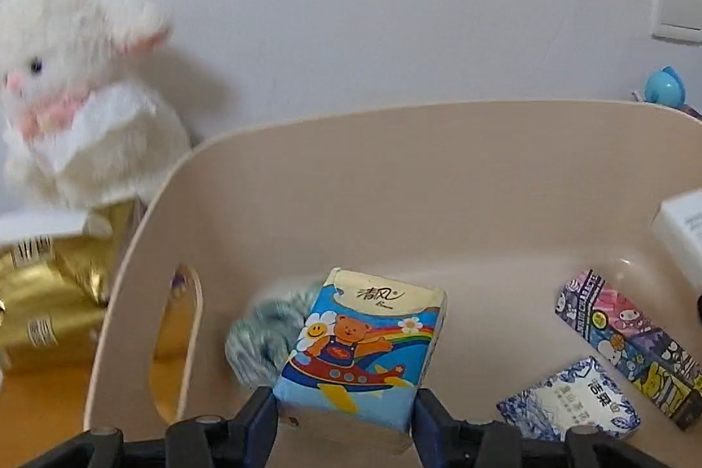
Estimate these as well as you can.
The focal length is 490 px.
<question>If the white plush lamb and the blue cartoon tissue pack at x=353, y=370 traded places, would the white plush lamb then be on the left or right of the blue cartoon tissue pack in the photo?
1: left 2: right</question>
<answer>2</answer>
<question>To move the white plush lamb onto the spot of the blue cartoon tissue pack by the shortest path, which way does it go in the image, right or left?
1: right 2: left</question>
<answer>1</answer>
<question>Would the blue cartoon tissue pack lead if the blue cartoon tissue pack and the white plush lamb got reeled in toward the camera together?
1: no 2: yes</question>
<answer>2</answer>
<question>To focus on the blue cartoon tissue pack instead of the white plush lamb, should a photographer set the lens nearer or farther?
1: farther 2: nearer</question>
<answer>2</answer>
